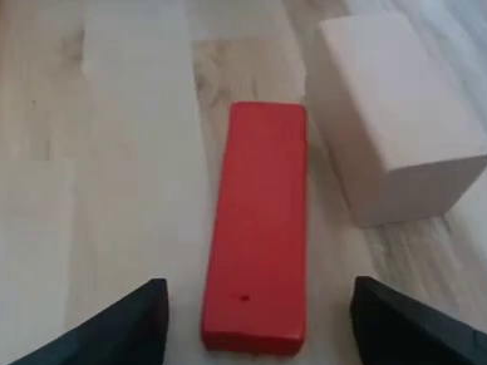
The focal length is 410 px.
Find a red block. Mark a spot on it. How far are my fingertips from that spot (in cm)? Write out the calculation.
Where the fingertips would meet: pixel (262, 298), depth ≈ 10.9 cm
Red block: pixel (252, 314), depth ≈ 8.8 cm
Forward = object depth - fingertip depth = 8.8 - 10.9 = -2.1 cm
Right of the fingertips ≈ -0.4 cm
Down from the fingertips ≈ 0.0 cm
Straight-line distance = sqrt(forward^2 + right^2 + down^2) = sqrt((-2.1)^2 + (-0.4)^2 + 0.0^2) = 2.1 cm
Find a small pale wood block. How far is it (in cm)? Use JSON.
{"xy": [403, 133], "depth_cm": 9.7}
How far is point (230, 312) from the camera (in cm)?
8.8
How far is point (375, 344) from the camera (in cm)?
9.3
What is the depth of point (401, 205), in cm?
10.5
